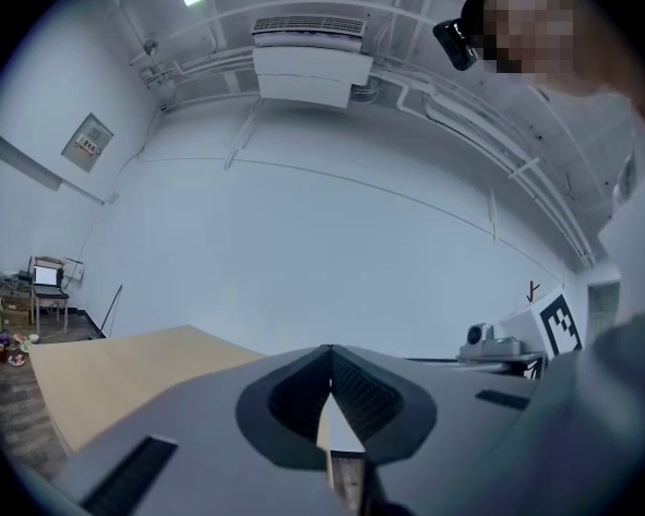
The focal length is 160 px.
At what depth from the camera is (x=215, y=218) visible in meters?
1.128

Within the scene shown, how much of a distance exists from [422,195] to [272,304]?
1463mm

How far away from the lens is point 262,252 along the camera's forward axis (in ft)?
3.565

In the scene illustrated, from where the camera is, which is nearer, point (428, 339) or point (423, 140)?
point (428, 339)

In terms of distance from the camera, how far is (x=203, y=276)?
103.8 cm

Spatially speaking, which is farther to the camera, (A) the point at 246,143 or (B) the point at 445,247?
(A) the point at 246,143

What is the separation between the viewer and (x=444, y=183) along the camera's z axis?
4.208 ft

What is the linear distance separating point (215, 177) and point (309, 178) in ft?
2.687

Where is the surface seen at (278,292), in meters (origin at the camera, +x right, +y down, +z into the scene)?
(-0.284, 0.226, 1.037)

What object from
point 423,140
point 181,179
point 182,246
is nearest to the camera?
point 182,246

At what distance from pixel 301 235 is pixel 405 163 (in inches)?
46.28

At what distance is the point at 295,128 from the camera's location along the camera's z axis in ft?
4.511

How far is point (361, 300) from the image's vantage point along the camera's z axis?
1045 mm

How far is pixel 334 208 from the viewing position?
45.98 inches

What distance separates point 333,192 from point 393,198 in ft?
1.576

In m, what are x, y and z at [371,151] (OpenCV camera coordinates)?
(0.442, -0.982, 1.325)

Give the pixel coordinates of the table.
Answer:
[119, 370]

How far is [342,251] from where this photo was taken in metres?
1.106
